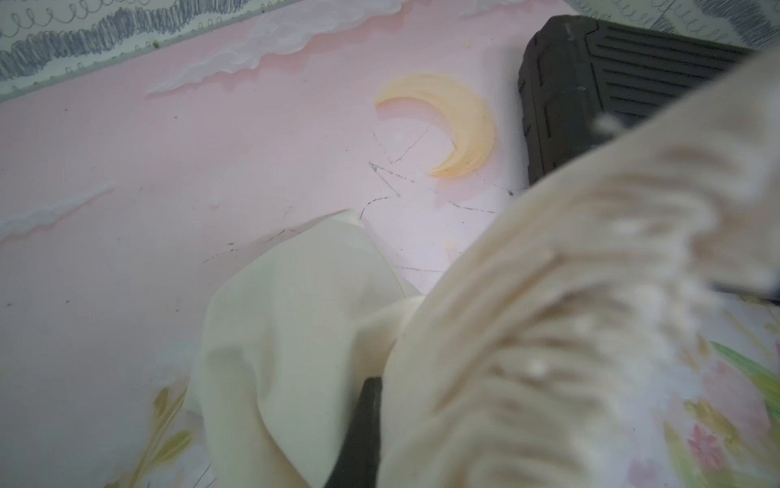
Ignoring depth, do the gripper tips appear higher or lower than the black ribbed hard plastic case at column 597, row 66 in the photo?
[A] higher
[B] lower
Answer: [B]
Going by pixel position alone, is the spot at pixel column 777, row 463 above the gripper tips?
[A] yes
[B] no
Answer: [B]
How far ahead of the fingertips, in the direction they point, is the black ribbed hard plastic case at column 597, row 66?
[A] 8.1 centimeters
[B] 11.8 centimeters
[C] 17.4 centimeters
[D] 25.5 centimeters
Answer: [D]
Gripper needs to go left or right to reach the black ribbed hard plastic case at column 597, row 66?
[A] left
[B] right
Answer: [B]
